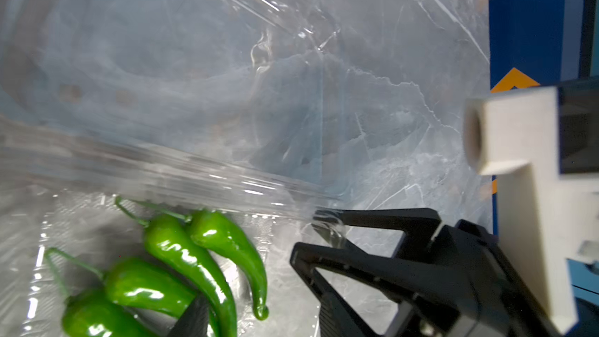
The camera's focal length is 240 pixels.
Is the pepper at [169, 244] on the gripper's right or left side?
left

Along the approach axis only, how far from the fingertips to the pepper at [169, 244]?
about 4 centimeters

